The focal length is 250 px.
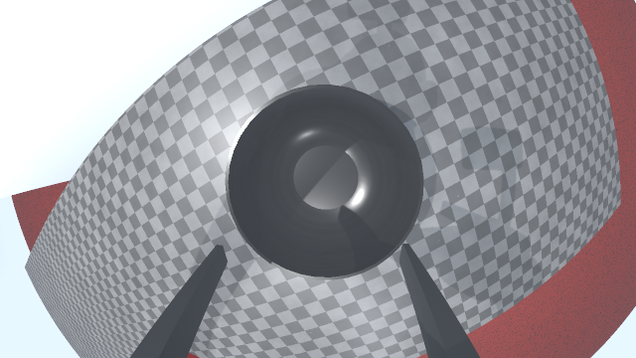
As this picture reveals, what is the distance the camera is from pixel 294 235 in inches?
9.43

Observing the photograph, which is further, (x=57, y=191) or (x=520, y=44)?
(x=57, y=191)

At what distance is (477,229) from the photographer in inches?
9.70

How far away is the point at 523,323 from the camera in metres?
1.216

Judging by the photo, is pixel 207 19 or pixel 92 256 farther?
pixel 207 19

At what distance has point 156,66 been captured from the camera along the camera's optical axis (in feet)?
1.982

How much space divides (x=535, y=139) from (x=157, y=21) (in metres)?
0.782

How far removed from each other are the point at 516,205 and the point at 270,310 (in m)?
0.342

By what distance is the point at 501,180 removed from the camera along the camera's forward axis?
0.769 ft

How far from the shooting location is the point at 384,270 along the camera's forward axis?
26.3 cm

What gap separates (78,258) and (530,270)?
2.686 ft

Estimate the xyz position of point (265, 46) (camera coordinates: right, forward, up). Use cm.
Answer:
(-5.6, 23.2, 14.1)

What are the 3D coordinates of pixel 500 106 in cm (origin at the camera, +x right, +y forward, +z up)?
(20.9, 22.0, 8.3)

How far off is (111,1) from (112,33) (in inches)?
4.06

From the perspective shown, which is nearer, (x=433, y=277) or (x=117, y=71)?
(x=433, y=277)

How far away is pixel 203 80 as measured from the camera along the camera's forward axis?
24.3cm

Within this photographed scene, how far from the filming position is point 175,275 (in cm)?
29.2

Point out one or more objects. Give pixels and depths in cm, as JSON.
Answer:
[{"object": "bowl", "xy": [324, 182], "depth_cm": 24.8}]
